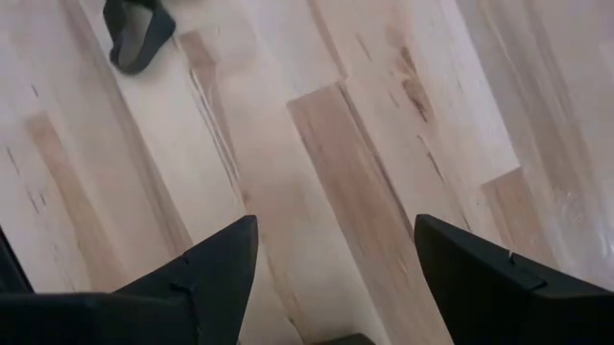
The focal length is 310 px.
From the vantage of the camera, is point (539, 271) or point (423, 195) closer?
point (539, 271)

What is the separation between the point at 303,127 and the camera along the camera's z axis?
198 mm

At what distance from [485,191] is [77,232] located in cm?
26.4

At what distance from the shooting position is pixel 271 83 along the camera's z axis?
19.5cm

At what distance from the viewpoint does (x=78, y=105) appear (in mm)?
183

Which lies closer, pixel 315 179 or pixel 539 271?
pixel 539 271

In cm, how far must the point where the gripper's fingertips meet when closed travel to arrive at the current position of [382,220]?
10.3

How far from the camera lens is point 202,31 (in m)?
0.19

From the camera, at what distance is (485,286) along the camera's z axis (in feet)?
0.23

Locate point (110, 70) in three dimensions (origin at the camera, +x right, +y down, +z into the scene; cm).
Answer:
(-12.2, -6.2, 18.5)

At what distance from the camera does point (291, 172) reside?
0.20 m

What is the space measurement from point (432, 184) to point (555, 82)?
116 millimetres

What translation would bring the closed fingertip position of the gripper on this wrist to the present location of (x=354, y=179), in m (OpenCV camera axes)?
(0.017, -0.014, 0.093)

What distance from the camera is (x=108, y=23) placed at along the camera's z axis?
17.7 centimetres

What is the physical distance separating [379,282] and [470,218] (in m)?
0.08

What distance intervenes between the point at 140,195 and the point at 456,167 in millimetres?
204

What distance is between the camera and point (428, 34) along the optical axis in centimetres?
20.6

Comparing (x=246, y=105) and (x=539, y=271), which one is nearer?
(x=539, y=271)

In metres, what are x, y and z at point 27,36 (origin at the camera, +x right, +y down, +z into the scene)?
(-0.167, -0.080, 0.179)

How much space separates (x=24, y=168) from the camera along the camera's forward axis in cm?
18.1

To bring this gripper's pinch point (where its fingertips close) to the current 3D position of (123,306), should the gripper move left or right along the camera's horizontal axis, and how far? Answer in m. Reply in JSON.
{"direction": "left", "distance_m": 0.035}

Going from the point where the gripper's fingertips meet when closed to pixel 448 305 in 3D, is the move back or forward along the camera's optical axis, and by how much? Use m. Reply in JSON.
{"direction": "back", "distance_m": 0.022}

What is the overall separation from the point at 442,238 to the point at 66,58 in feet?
0.73

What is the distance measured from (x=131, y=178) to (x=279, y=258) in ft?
0.34

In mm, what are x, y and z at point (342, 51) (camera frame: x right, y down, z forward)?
(19, -79, 200)
